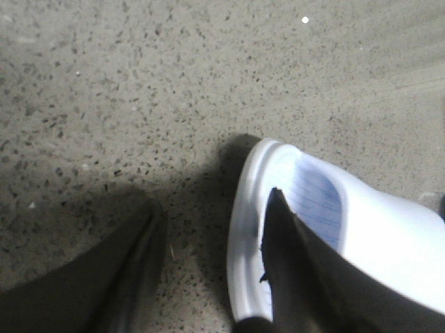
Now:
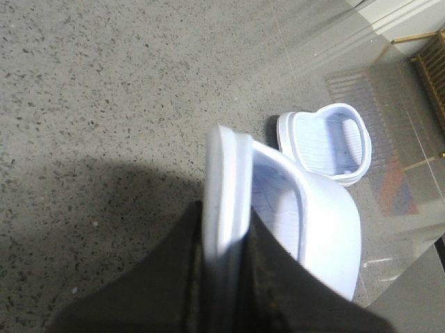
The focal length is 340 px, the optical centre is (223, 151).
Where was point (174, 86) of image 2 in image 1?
[388, 174]
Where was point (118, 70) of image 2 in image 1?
[357, 165]
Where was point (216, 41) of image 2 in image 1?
[417, 114]
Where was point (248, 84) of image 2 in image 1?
[433, 159]
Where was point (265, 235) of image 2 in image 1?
on the gripper
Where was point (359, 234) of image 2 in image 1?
out of view
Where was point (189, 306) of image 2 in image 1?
on the gripper
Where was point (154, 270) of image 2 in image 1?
on the gripper
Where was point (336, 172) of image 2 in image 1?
out of view
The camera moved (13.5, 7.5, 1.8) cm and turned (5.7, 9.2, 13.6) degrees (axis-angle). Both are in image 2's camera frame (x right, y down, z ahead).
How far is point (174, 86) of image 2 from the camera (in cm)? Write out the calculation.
Same point in image 1: (388, 174)
Lens distortion: small
With the camera's turn undone = (388, 174) rotated by (-5.7, -9.2, -13.6) degrees = (331, 174)
Shift in x = 331 − 174 = 157 px
Pixels from centre = 331 − 223 = 108 px
Depth = (focal length × move right − pixels from centre × move ahead) ÷ shift = (340 × 13.5 − 108 × 1.8) ÷ 157 = (4590 − 194.4) ÷ 157 = 4395.6 ÷ 157 = 28.0 cm
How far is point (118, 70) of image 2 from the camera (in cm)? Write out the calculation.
Same point in image 1: (357, 165)
Lens distortion: small
With the camera's turn undone = (357, 165) rotated by (-5.7, -9.2, -13.6) degrees = (302, 173)
Shift in x = 302 − 118 = 184 px
Pixels from centre = 302 − 223 = 79 px
Depth = (focal length × move right − pixels from centre × move ahead) ÷ shift = (340 × 13.5 − 79 × 1.8) ÷ 184 = (4590 − 142.2) ÷ 184 = 4447.8 ÷ 184 = 24.2 cm
